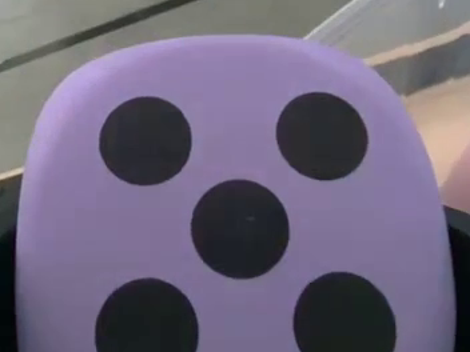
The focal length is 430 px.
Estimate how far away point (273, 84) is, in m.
0.08
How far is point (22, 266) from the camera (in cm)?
7.3
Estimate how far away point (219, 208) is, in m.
0.07
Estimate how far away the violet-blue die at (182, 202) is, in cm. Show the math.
True size ≈ 7.4 cm
Edge pixels: (20, 202), (439, 202)
Size in pixels = 439 - 20 = 419 px
Depth = focal length * true size / size in pixels = 430 * 7.4 / 419 = 7.6 cm
